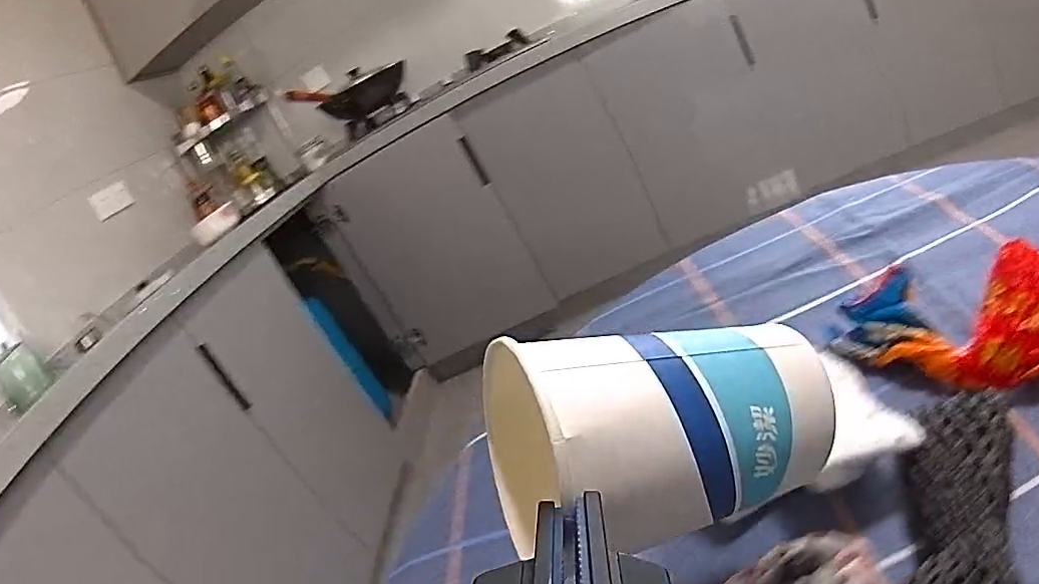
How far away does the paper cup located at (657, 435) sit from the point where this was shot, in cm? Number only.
13.3
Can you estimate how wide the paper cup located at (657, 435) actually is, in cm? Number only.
4.9
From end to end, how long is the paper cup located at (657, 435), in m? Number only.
0.094
